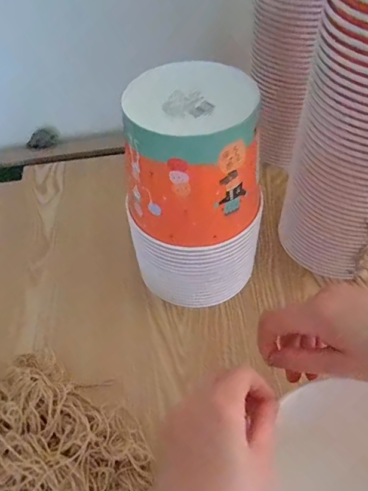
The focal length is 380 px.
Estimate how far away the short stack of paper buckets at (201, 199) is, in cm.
44.9
